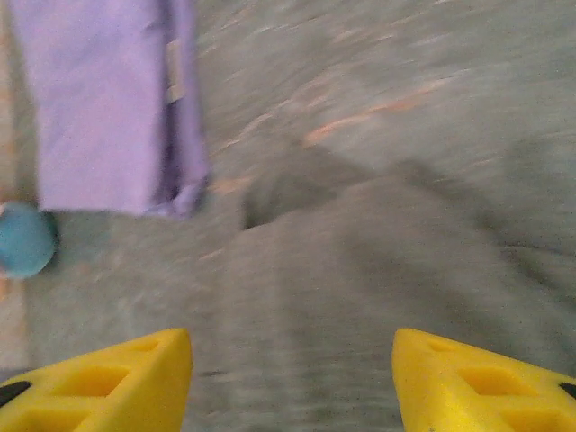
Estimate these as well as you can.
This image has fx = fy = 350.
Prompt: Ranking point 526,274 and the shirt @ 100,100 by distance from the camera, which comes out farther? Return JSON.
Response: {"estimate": "shirt @ 100,100"}

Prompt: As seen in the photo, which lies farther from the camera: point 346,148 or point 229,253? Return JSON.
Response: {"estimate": "point 229,253"}

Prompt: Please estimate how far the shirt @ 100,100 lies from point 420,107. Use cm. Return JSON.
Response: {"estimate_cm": 25.7}

